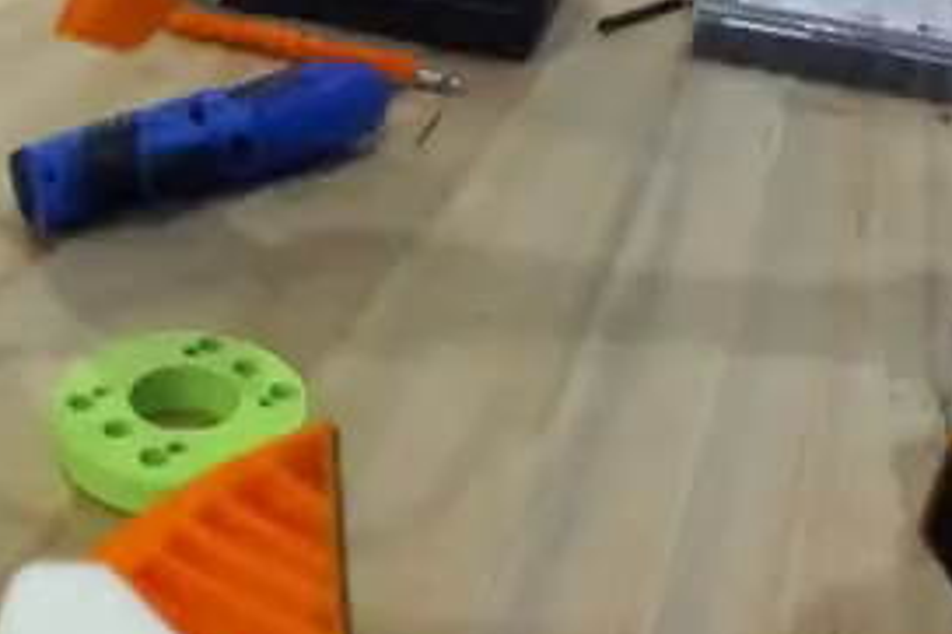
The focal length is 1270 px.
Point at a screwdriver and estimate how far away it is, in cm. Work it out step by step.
Pixel: (201, 141)
Endpoints: (193, 91), (222, 195)
Size in pixels = √((222 - 193)² + (195 - 91)²) = 108 px
Actual size ≈ 4.9 cm
Depth = focal length · actual size / size in pixels = 1270 · 4.9 / 108 = 57.6 cm
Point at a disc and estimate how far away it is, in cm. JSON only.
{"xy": [173, 418], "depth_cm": 45.6}
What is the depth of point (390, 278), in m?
0.558
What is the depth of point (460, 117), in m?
0.710
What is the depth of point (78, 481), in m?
0.417
